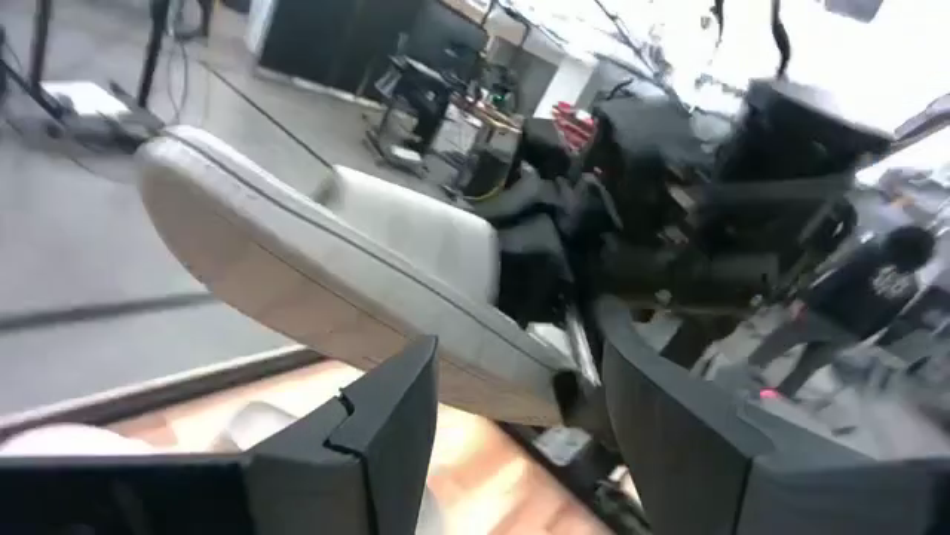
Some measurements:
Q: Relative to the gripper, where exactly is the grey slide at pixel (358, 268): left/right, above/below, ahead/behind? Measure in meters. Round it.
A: left: 0.05 meters, then up: 0.00 meters, then forward: 0.05 meters
